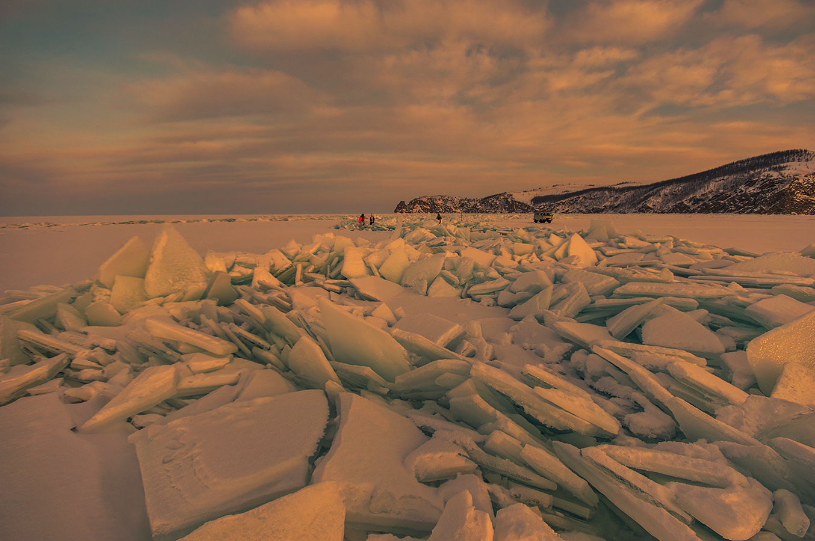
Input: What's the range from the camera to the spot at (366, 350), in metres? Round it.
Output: Maybe 2.93 metres.
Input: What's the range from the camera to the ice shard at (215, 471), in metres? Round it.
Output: Maybe 1.97 metres.
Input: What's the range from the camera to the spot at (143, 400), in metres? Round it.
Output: Maybe 2.63 metres.
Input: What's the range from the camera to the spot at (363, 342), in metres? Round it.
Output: Maybe 2.92 metres.
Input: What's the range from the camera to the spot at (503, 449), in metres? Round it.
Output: Maybe 2.12 metres.
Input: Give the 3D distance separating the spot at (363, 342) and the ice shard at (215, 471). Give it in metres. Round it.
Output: approx 1.20 metres
